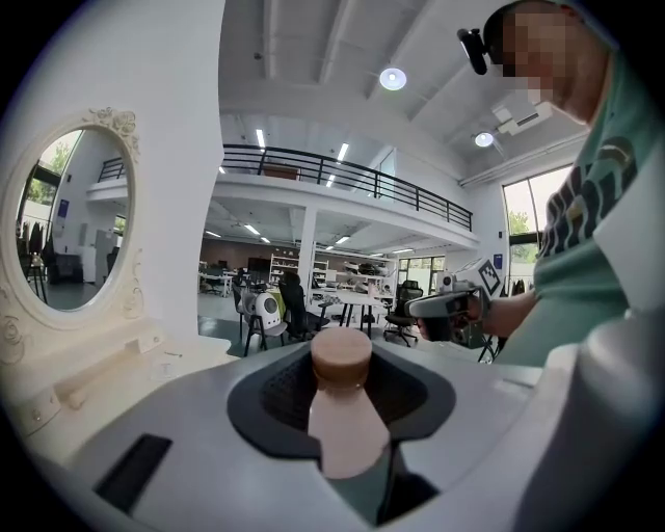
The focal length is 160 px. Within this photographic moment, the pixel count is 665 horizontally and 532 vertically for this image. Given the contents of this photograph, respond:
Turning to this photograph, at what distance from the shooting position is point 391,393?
2.77 inches

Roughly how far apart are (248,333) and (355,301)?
5.413ft

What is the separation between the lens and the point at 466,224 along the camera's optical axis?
4.425m

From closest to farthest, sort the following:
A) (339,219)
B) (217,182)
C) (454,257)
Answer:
1. (217,182)
2. (339,219)
3. (454,257)

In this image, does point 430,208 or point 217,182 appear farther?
point 430,208

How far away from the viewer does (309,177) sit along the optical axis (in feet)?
10.174

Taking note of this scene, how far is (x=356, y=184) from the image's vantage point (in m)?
3.546

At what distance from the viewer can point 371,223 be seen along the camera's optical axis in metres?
3.730

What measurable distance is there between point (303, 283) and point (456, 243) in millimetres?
4548

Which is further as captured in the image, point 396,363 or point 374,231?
point 374,231

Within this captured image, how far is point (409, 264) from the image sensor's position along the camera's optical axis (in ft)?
20.854

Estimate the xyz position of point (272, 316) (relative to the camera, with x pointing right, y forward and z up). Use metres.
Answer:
(-0.707, 1.673, -0.587)

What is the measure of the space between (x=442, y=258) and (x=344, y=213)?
4.704 meters

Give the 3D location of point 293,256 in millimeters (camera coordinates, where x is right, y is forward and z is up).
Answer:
(-1619, 6030, 347)

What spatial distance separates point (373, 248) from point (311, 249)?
3.419 m

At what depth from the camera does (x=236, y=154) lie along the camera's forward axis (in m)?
2.802

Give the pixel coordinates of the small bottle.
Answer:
(342, 416)

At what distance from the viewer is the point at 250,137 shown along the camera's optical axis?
398.7cm
